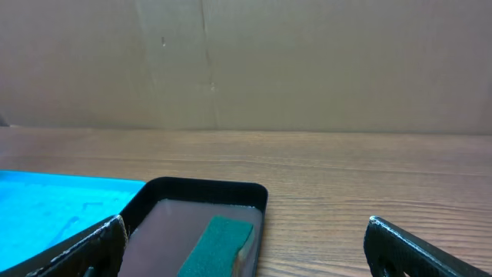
Between the green sponge and the light blue plate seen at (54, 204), which sits closer to the tool tip? -> green sponge
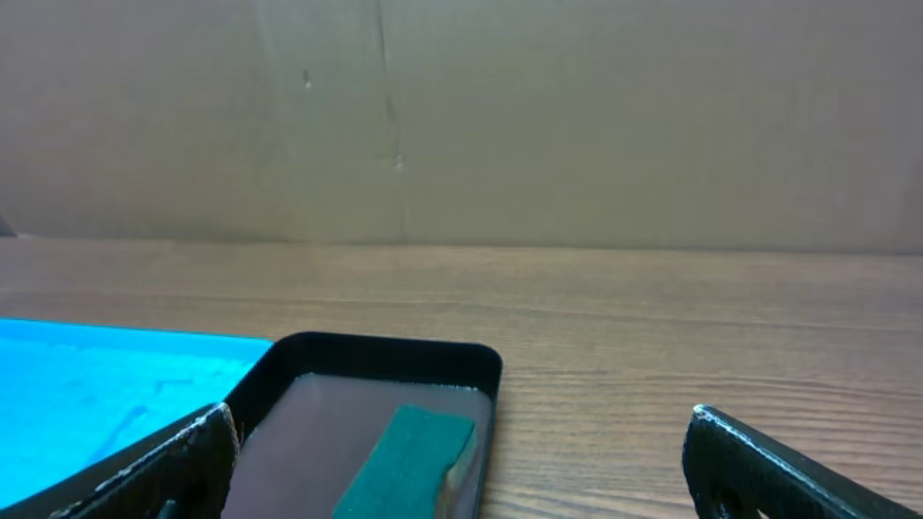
Between the light blue plate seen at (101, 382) and the green sponge, which sits closer to the tool tip? -> green sponge
